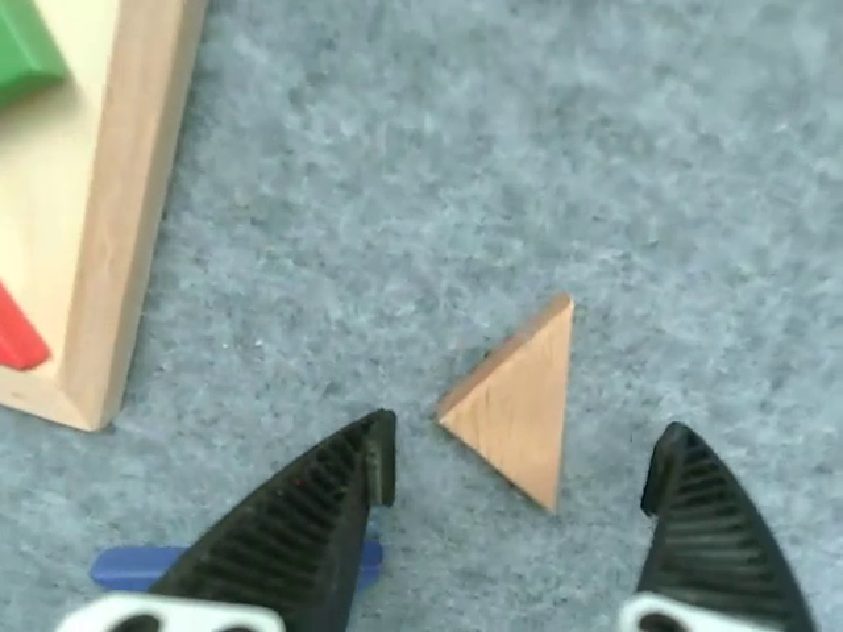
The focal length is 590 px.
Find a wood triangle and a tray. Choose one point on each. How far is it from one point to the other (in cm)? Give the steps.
Wood triangle: pixel (516, 402), depth ≈ 11.5 cm
Tray: pixel (125, 198), depth ≈ 10.3 cm
Gap across the image ≈ 7.8 cm
Depth gap = 11.5 − 10.3 = 1.2 cm
Distance = √(gap across the image² + depth gap²) = √(7.8² + 1.2²) = 7.9 cm
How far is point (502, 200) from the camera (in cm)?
11.0
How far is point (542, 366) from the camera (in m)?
0.113
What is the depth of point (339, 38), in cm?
10.2
